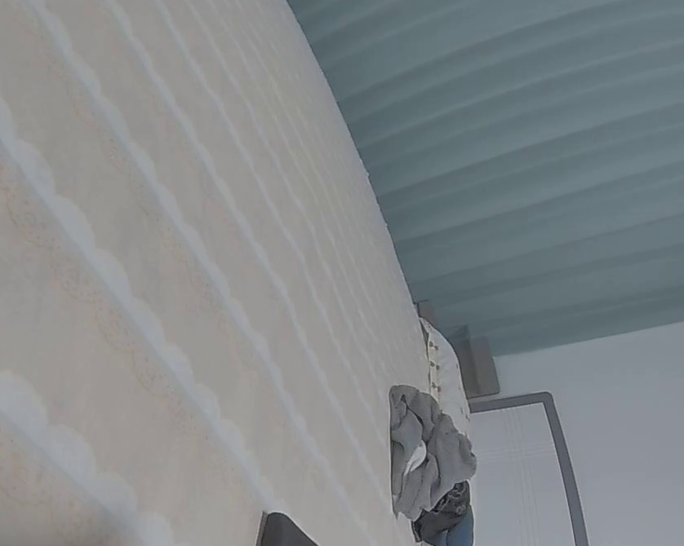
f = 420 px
[request] Distance of point <222, 220> relative to point <428, 258> (feet)? Tell me briefly.
[reply] approx 5.1 feet
[request] Which is nearest the camera out of point <353, 350> and point <456, 100>? Answer in a sentence.
[reply] Point <353, 350> is closer to the camera.
[request] which of point <86, 261> and point <529, 384> does the camera see from farther away
Answer in a sentence.
[reply] My answer is point <529, 384>.
[request] From the camera, how far is point <428, 258> (feet)? Tell me briefly.
[reply] Depth: 5.8 feet.
[request] Tell me the distance from the viewpoint to point <479, 64>. Give it in feet. Tell me briefly.
[reply] Estimated at 4.7 feet.
[request] Distance from point <456, 100> to point <529, 384> (feet)? Tell me briefly.
[reply] Roughly 3.7 feet in a straight line.
[request] Depth estimate for point <222, 220>, please. Give it in feet. Answer in a sentence.
[reply] It's roughly 0.9 feet from the lens.
[request] Please determine how far apart point <353, 350> and point <86, 261> are. Give it in feet. Answer in a sentence.
[reply] My estimate is 1.4 feet.
